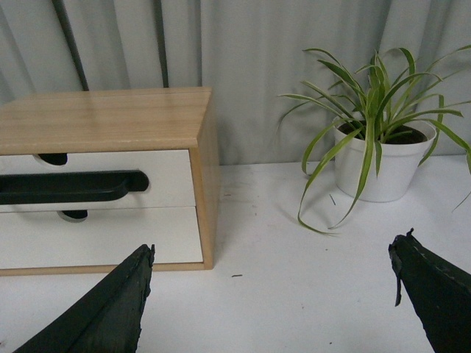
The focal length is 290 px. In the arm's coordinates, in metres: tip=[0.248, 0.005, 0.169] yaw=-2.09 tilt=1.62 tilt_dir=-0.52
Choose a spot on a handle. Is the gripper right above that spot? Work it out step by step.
Handle: at (84, 187)
Going straight down, the gripper lands: below the picture
Gap right in the picture ≈ -0.183 m
Gap up in the picture ≈ 0.211 m
Picture right, in the arm's axes = (cos(yaw), sin(yaw)) = (cos(-2.09), sin(-2.09)) = (-0.496, -0.868)
Picture up, in the arm's axes = (-sin(yaw), cos(yaw)) = (0.868, -0.496)
Move = gap right × picture right + gap up × picture up = -0.183 × (-0.496, -0.868) + 0.211 × (0.868, -0.496) = (0.274, 0.054) m
Goal = tip + move = (0.248, 0.005) + (0.274, 0.054) = (0.522, 0.059) m
Distance to move = √(0.274² + 0.054²) = 0.279 m
Lined up (within 0.02 m)? 0.279 ≥ 0.02, so no
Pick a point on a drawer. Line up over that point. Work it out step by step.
Drawer: at (37, 239)
Going straight down, the gripper lands: below the picture
Gap right in the picture ≈ -0.292 m
Gap up in the picture ≈ 0.243 m
Picture right, in the arm's axes = (cos(yaw), sin(yaw)) = (cos(-2.09), sin(-2.09)) = (-0.496, -0.868)
Picture up, in the arm's axes = (-sin(yaw), cos(yaw)) = (0.868, -0.496)
Move = gap right × picture right + gap up × picture up = -0.292 × (-0.496, -0.868) + 0.243 × (0.868, -0.496) = (0.356, 0.133) m
Goal = tip + move = (0.248, 0.005) + (0.356, 0.133) = (0.604, 0.138) m
Distance to move = √(0.356² + 0.133²) = 0.380 m
Already lined up (within 0.02 m)? 0.380 ≥ 0.02, so no
